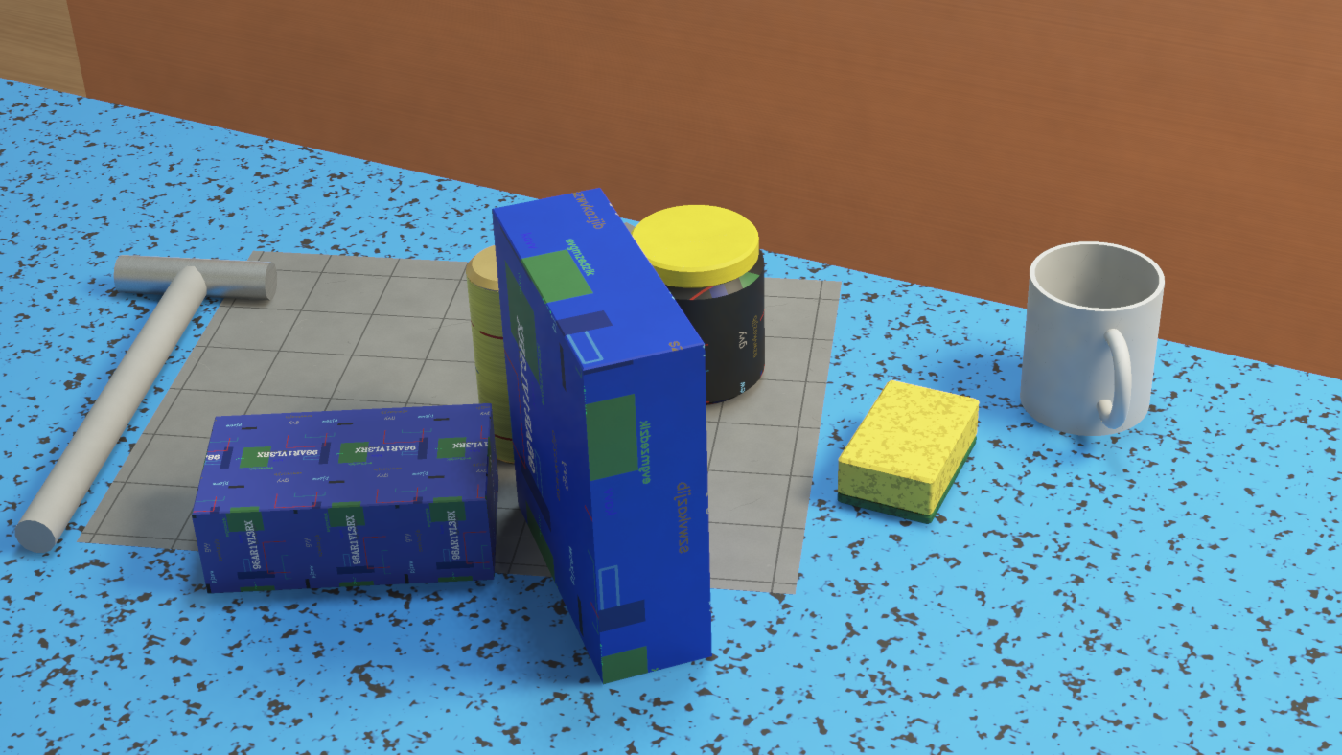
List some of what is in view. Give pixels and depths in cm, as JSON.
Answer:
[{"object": "jar", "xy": [713, 287], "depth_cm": 128.1}, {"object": "mug", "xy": [1091, 347], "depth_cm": 125.5}]

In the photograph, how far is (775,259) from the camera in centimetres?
148.0

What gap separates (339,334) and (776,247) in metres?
0.540

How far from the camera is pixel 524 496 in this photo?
48.12 inches

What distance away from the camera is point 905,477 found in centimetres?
121.1

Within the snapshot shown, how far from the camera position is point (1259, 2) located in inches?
59.88

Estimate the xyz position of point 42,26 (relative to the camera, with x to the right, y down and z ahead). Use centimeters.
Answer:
(-114.3, -63.9, 375.7)

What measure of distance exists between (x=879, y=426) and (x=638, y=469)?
0.250 metres

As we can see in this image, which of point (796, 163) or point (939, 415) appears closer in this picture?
point (939, 415)

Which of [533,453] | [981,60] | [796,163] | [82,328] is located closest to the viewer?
[533,453]

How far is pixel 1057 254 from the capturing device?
4.275ft

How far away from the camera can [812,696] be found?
3.628 ft

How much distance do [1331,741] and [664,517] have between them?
36.3cm

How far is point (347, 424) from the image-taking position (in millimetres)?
1223

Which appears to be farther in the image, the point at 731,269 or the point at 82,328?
the point at 82,328

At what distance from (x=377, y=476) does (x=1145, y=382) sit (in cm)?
47.8

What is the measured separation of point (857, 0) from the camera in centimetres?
167.2

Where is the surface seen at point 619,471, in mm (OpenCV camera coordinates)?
(-26, 48, 1042)
